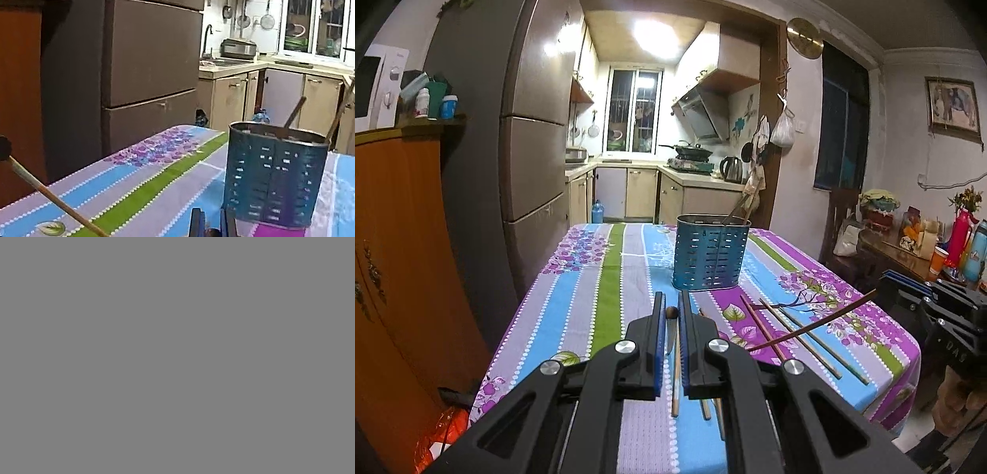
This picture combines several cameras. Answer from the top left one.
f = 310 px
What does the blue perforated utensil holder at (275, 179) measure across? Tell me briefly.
Roughly 0.147 metres.
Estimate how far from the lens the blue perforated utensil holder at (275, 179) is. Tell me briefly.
0.454 metres from the camera.
